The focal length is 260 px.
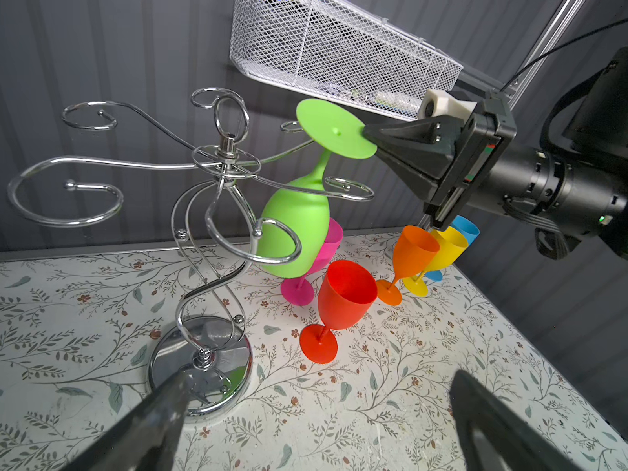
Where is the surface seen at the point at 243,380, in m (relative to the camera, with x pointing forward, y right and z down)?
(0.396, -0.105, 0.203)

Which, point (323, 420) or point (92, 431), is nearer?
point (92, 431)

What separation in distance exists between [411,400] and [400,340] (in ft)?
0.369

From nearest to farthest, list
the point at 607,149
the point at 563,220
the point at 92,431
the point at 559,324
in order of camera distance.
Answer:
the point at 607,149 → the point at 563,220 → the point at 92,431 → the point at 559,324

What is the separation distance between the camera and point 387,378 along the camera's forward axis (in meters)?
0.487

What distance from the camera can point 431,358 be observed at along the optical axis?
549 millimetres

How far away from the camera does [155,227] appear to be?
563 mm

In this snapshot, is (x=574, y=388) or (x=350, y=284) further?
(x=574, y=388)

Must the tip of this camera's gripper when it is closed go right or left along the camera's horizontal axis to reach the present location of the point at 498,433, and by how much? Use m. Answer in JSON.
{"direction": "right", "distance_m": 0.048}

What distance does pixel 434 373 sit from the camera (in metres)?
0.526

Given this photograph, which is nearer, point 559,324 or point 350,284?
point 350,284

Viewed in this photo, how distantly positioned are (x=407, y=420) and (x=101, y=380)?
46.3 cm

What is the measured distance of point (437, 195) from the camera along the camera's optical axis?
8.71 inches

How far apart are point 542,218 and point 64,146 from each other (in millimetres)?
612

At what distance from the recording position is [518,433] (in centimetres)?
6.5

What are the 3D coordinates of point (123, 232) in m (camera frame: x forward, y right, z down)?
(0.539, -0.384, -0.005)

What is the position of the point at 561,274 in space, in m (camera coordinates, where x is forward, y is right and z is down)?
(0.677, 0.647, 0.095)

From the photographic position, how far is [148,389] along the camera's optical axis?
1.201ft

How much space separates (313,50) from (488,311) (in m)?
0.750

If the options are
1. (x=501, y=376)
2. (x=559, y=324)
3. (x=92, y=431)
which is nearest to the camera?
(x=92, y=431)

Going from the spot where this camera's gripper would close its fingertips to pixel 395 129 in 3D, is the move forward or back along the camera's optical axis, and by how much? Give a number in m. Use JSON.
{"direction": "forward", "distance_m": 0.143}

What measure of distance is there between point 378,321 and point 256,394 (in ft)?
0.967

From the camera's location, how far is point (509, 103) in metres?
0.740

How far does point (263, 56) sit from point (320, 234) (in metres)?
0.226

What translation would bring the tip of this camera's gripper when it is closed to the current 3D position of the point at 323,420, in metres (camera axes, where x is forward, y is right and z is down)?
(0.310, 0.014, 0.215)

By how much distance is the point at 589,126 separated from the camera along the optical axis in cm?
18.6

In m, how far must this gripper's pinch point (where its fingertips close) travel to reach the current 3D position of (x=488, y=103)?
0.220
